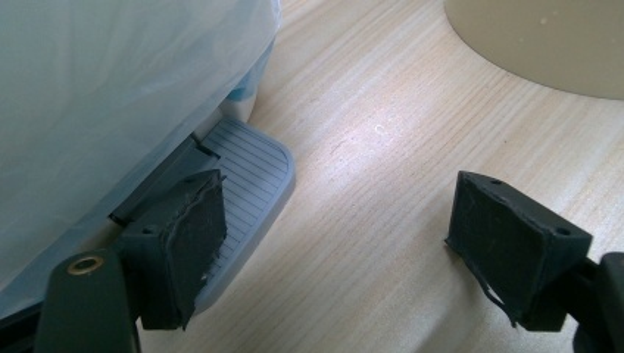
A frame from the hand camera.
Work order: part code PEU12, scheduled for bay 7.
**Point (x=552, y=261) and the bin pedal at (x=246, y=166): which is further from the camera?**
bin pedal at (x=246, y=166)

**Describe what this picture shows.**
An open gripper with two black fingers is above a pale wood-grain surface, with a grey ridged pedal-like part and translucent whitish plastic on the left and the base of a rounded beige object at the top right.

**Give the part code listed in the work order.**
The part code is PEU12.

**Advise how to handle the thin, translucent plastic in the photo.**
Move it gently and keep it clear of the fingers' edges so that it doesn't snag or tear.

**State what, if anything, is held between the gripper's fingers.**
Nothing, the gripper is open

